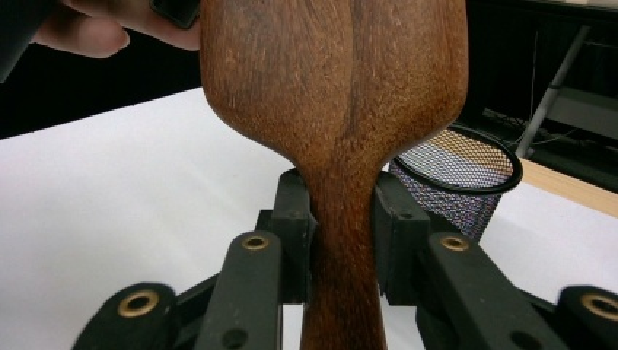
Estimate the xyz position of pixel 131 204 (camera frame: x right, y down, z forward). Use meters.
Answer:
(-0.172, 0.030, 0.307)

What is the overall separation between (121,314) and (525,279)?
29.0 centimetres

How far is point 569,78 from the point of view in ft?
4.263

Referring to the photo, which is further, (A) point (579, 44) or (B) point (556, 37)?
(B) point (556, 37)

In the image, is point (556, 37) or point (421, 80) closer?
point (421, 80)

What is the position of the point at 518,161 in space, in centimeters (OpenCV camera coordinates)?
(14.1, -0.9, 21.2)

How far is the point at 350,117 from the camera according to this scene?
0.263 ft

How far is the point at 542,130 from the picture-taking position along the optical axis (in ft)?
5.496

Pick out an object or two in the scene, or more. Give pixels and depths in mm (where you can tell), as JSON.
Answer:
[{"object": "wooden hairbrush", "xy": [335, 94], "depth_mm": 79}, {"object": "white table", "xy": [108, 203], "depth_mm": 307}, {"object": "black mesh cup", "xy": [458, 185]}]

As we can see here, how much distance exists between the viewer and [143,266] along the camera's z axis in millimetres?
250

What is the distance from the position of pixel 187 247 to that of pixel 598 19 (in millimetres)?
1209

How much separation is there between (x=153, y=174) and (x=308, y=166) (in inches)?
12.44

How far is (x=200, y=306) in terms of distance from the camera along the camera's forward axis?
6.4 centimetres

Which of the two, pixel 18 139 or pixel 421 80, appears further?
pixel 18 139

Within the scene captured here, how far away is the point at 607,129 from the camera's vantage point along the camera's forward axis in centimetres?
126.9

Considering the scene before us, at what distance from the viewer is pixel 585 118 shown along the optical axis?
1.304 metres

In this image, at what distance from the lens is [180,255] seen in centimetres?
26.0

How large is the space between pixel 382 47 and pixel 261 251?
0.181ft
